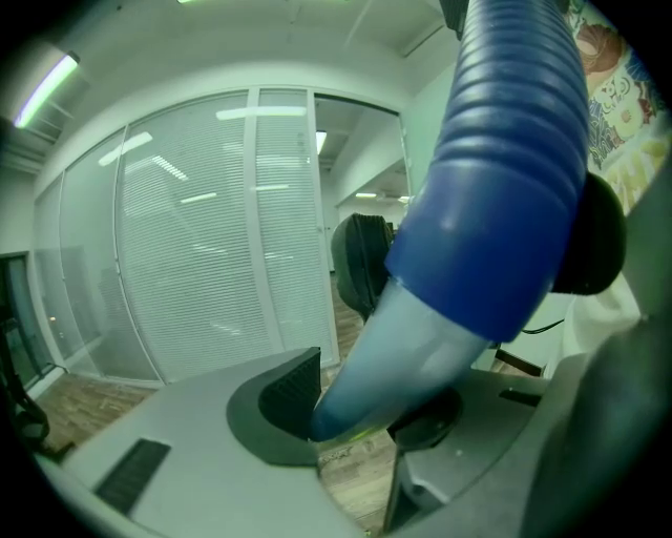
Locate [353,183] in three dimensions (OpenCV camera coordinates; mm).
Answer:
(361, -2195, 3758)

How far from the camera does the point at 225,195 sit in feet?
3.11

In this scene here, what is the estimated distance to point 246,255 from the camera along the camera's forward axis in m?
1.07

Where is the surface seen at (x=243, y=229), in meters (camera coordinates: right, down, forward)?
(-0.702, -0.287, 1.034)

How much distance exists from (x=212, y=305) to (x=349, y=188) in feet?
13.52

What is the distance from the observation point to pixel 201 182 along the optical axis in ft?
2.83

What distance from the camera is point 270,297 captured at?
1159mm

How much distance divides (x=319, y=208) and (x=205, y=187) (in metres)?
0.90

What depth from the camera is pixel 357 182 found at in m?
3.55

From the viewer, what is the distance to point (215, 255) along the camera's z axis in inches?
38.97

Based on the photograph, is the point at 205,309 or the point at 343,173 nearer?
the point at 205,309

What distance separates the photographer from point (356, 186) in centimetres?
365.0

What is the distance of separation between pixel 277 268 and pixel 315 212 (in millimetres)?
521

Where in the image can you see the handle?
(494,210)

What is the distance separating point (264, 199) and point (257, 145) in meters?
0.45

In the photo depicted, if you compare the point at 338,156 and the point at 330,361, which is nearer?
the point at 330,361

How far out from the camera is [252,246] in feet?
3.49

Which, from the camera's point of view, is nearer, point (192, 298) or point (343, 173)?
point (192, 298)
